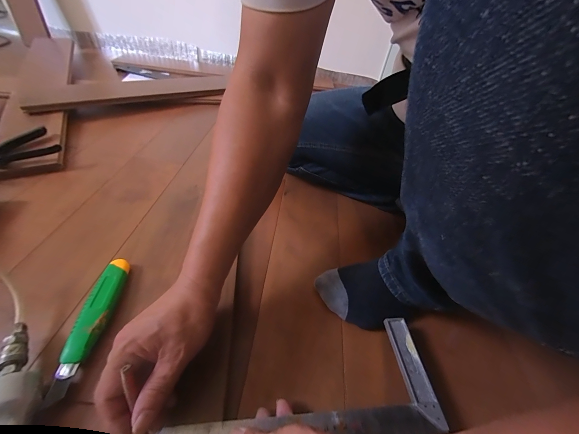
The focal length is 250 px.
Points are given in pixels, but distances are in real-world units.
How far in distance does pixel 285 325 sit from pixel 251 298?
0.065 metres

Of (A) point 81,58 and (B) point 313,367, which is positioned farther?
(A) point 81,58

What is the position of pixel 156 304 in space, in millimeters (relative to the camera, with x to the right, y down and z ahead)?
(-133, 88, 248)

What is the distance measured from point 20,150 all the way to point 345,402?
759 mm

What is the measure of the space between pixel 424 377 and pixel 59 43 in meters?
1.757

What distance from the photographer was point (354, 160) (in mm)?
456

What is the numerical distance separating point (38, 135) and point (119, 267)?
1.470 ft

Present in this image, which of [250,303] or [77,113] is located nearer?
[250,303]

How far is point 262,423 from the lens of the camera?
25.7 centimetres

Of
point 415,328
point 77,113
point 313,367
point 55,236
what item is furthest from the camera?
point 77,113

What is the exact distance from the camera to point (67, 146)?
23.05 inches

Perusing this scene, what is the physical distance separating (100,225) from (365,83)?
1190mm

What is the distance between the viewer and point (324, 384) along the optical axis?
304 millimetres

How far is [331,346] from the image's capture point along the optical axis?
33.6 cm

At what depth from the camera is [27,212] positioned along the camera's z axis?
44.9 cm

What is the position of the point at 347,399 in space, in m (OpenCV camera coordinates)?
(0.070, 0.218, 0.296)

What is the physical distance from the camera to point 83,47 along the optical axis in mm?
1171

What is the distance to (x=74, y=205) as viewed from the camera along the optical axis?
1.547 ft

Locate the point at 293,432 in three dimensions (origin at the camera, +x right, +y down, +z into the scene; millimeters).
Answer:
(3, 179, 207)

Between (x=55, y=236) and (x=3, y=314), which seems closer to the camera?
(x=3, y=314)

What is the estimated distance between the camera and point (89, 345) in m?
0.292

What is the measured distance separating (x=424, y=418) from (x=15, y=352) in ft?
1.468

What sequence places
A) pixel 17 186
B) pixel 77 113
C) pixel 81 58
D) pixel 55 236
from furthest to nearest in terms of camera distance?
pixel 81 58, pixel 77 113, pixel 17 186, pixel 55 236
